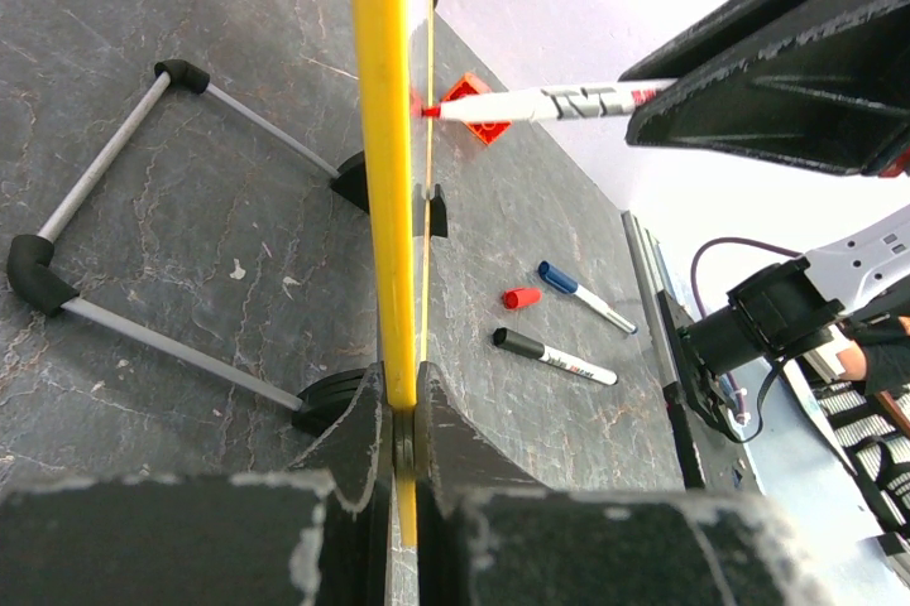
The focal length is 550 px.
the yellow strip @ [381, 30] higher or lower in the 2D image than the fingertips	higher
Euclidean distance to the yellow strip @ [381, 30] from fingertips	102 millimetres
